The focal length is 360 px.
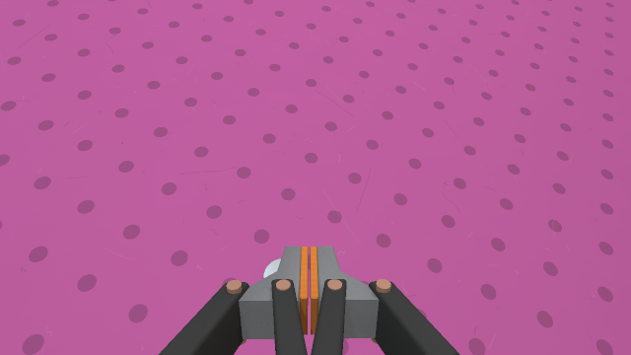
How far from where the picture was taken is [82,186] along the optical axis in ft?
0.79

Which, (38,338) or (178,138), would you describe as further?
(178,138)

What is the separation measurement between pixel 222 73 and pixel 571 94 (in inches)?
13.14

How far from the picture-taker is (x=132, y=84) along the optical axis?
29.6 centimetres

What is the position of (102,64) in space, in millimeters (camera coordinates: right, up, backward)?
(-182, 96, -305)

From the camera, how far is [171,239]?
0.750ft

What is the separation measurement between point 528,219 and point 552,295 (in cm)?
5.5

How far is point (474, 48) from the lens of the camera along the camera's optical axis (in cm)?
37.2

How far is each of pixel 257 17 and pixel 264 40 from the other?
1.49 inches

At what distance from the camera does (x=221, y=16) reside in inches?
14.06

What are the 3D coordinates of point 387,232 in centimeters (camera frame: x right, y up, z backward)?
(5.0, -3.8, -24.7)

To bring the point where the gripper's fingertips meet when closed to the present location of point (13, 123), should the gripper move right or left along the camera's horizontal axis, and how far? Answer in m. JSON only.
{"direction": "left", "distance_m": 0.220}

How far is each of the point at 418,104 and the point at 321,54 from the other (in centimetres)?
10.3

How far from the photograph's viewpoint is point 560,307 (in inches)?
9.10

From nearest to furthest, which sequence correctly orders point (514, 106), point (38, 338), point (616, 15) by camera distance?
1. point (38, 338)
2. point (514, 106)
3. point (616, 15)

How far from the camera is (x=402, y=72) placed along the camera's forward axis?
34.0 cm

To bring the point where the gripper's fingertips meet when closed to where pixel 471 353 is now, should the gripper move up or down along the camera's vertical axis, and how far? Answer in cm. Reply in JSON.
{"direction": "down", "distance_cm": 7.1}

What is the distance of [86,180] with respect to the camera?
0.802ft

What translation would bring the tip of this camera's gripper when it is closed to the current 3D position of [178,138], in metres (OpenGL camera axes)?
(-0.101, 0.063, -0.134)

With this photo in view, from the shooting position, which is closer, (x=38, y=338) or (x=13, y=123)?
(x=38, y=338)

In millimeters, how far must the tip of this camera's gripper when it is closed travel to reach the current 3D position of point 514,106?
286

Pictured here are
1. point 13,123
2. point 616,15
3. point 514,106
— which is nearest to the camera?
point 13,123

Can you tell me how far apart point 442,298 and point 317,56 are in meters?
0.24

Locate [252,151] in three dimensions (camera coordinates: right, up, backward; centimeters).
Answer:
(-4.8, 2.0, -27.2)

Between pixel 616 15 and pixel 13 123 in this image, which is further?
pixel 616 15

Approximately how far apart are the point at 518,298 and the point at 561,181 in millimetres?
115

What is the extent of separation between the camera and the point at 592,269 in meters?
0.25
